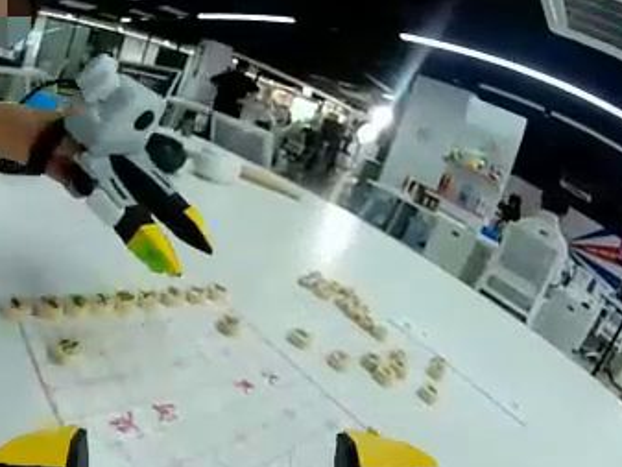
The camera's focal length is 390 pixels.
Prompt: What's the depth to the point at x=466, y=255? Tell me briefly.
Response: 10.6 ft.

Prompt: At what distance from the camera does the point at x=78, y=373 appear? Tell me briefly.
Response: Around 0.8 ft.

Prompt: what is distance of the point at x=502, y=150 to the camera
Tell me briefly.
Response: 12.9 ft or so.

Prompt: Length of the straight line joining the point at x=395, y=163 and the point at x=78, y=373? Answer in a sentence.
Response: That's roughly 16.4 ft.

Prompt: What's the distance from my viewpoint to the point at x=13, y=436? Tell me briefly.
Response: Estimated at 0.6 ft.

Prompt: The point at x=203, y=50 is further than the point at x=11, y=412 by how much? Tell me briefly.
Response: Roughly 15.5 ft farther from the camera.

